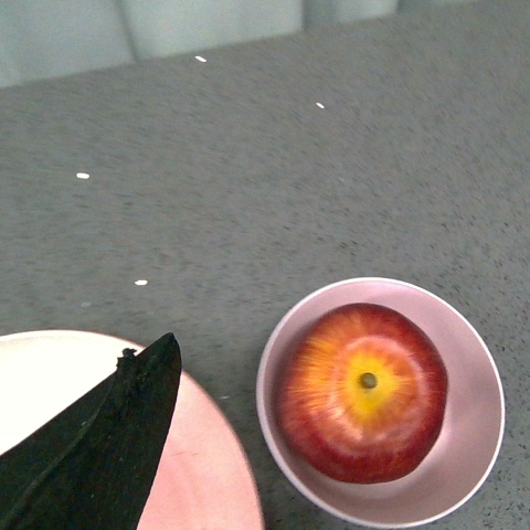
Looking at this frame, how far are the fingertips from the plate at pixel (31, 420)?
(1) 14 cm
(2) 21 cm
2
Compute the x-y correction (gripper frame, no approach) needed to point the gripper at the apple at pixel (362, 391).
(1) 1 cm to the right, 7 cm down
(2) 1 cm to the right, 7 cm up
1
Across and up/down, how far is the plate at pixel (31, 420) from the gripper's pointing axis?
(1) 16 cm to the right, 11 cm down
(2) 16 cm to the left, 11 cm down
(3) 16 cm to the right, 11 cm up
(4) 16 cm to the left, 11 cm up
2
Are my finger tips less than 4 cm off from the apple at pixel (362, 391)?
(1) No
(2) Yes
1
